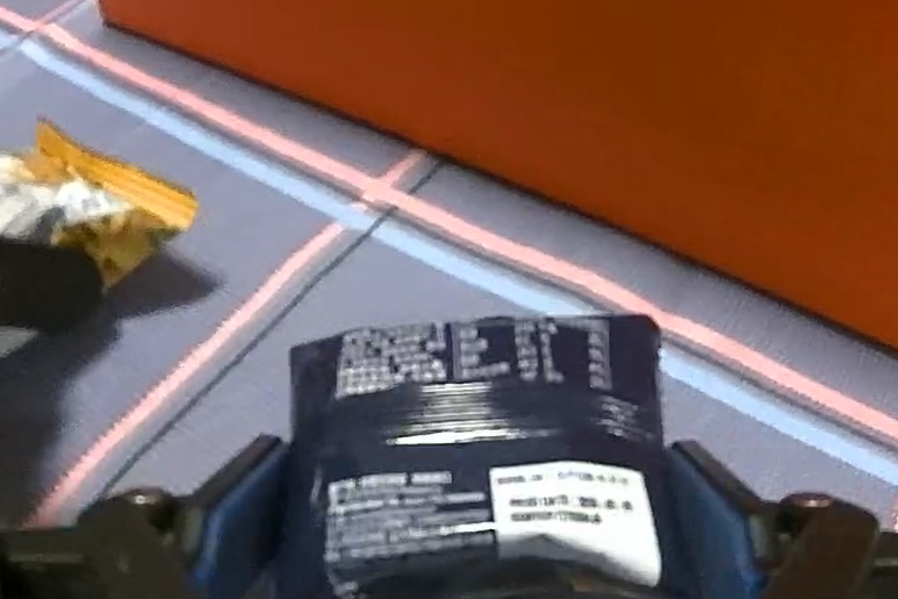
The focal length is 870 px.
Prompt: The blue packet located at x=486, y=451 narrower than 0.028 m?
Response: No

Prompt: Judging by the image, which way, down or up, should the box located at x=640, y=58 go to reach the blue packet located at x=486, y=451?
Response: Down

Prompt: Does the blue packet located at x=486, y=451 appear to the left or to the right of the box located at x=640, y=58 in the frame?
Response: Left

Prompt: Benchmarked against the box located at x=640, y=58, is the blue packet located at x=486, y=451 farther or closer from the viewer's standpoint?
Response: Closer

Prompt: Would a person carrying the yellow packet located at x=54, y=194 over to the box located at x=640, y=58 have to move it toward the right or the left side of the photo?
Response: Right

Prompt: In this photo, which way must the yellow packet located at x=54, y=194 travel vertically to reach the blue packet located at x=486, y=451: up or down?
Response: Down

